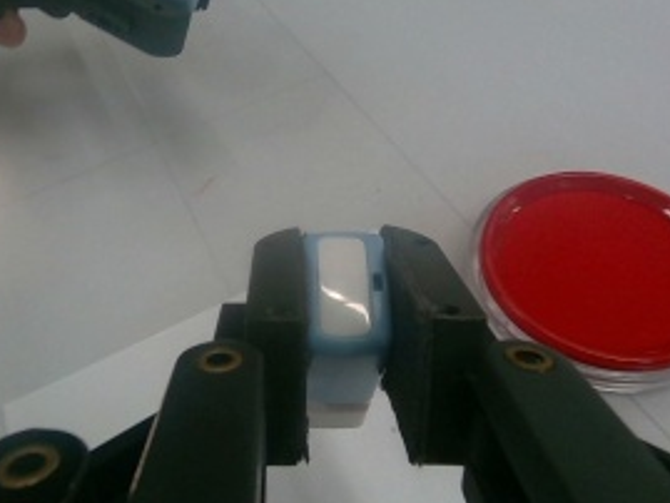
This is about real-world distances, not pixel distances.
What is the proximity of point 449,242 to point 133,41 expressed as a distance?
140 millimetres

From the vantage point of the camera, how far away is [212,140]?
24.9 centimetres

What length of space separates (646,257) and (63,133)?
0.256 meters

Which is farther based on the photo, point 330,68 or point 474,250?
point 330,68

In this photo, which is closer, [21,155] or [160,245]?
[160,245]

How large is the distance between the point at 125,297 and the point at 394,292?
145 millimetres

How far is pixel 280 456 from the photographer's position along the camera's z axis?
0.079 m

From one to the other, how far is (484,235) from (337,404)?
10.6 centimetres

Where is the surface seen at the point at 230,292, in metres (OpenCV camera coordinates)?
(-0.039, 0.015, 0.200)

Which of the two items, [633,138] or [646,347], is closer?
[646,347]

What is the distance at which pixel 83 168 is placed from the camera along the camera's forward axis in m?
0.244

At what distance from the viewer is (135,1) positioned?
18.5cm

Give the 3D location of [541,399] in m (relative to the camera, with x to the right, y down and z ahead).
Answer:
(0.024, 0.017, 0.065)

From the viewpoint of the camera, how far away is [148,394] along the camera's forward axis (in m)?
0.177

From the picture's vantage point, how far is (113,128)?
0.259 metres

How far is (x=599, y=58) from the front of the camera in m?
0.265

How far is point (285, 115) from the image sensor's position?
25.6 cm

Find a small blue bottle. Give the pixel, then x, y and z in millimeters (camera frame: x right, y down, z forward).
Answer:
[342, 307], at (1, 9, 89)
